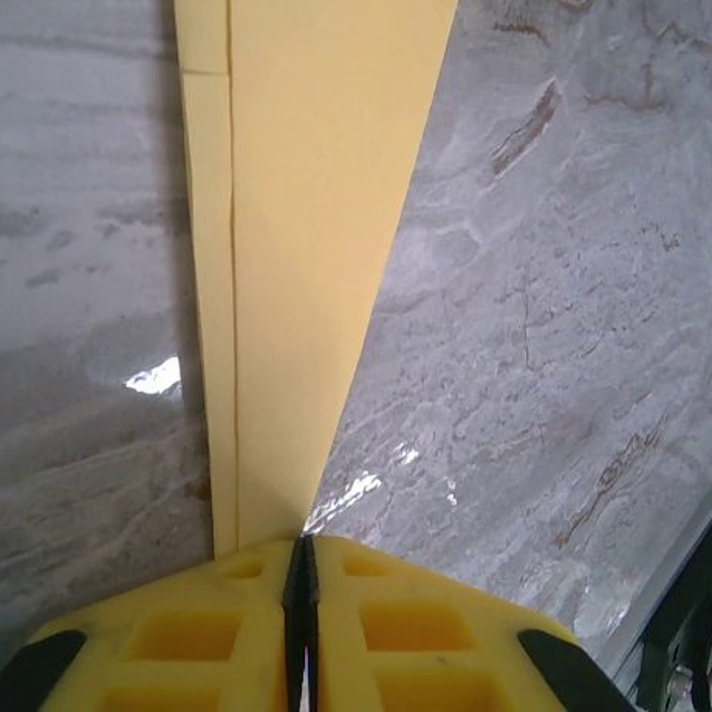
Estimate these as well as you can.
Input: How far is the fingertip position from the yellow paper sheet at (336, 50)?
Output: 0.074 m away.
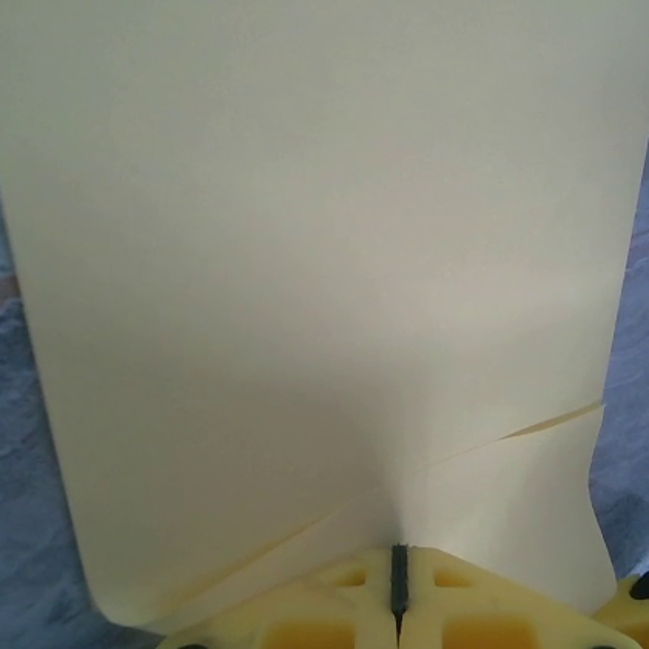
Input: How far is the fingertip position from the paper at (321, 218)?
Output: 0.057 m away.
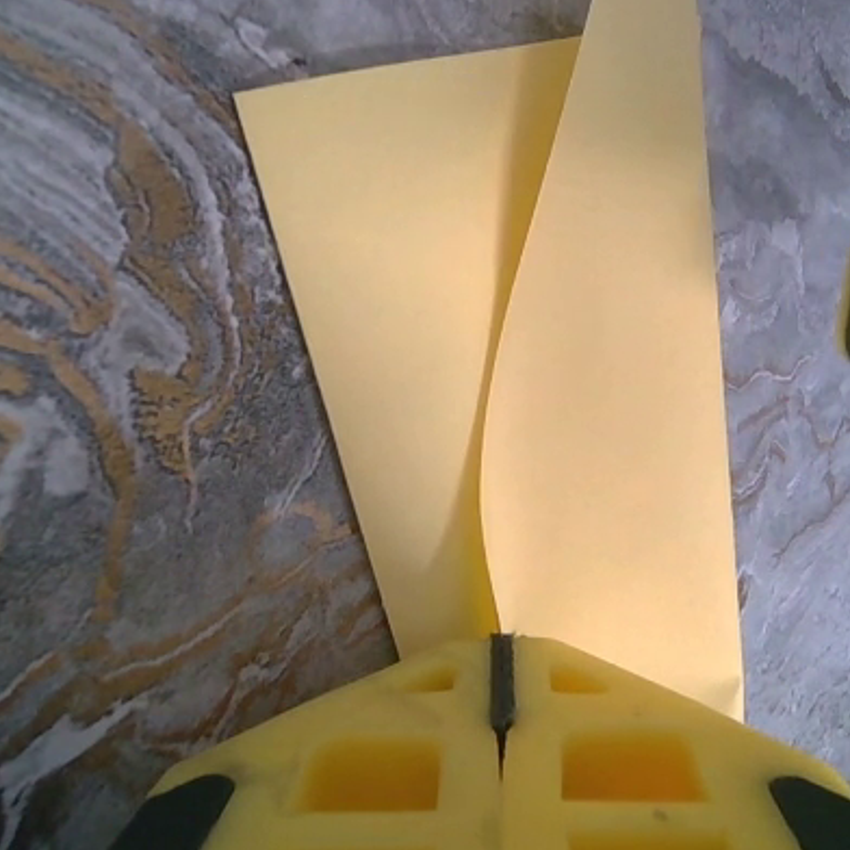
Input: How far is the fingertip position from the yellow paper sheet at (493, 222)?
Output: 0.052 m away.
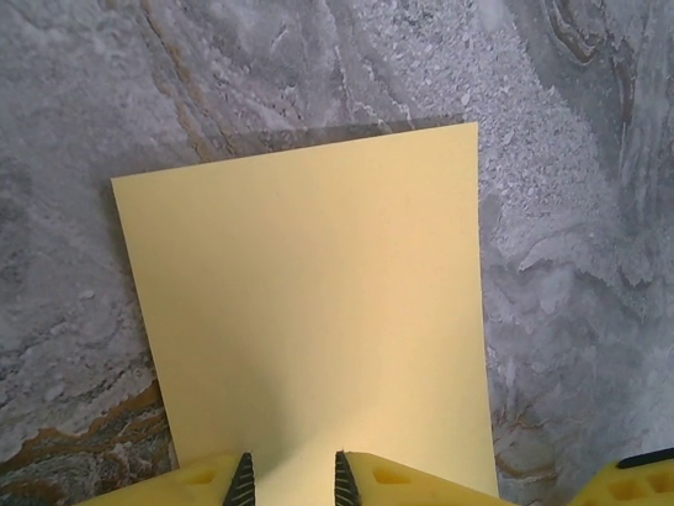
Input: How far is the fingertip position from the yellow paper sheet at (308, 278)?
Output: 0.040 m away.
